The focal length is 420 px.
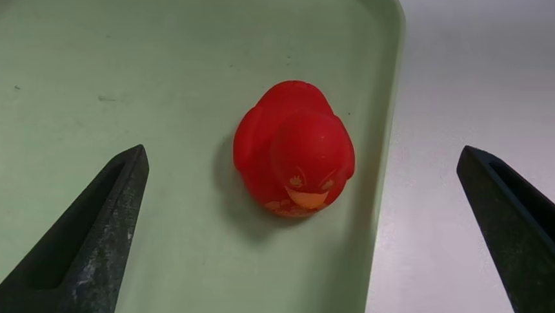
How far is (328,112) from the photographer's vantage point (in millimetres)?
157

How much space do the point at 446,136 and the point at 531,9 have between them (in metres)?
0.11

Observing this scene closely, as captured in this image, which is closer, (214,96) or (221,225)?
(221,225)

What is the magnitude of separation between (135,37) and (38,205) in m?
0.08

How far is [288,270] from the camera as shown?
157mm

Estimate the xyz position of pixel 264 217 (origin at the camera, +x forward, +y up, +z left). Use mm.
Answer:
(164, -24, 5)

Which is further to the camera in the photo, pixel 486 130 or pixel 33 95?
pixel 486 130

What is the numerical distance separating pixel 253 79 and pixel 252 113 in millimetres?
41

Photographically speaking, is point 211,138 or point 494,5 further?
point 494,5

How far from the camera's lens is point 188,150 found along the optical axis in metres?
0.17

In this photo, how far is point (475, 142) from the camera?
0.20m

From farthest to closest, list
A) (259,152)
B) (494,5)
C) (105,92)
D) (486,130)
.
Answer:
(494,5), (486,130), (105,92), (259,152)

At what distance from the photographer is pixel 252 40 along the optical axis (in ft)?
0.64

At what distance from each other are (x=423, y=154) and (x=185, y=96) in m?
0.11

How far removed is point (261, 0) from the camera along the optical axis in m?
0.20

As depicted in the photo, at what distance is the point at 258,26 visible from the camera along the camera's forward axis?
19.9 cm

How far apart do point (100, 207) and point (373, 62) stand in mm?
153

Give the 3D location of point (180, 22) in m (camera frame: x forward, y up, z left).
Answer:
(0.190, 0.061, 0.044)

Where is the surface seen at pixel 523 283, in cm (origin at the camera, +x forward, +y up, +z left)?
(9.1, -2.8, -5.4)

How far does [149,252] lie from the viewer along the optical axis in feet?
0.49

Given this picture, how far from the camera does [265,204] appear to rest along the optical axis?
0.15 m

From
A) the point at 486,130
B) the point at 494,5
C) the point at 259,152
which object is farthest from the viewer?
the point at 494,5

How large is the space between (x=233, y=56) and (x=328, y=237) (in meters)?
0.09
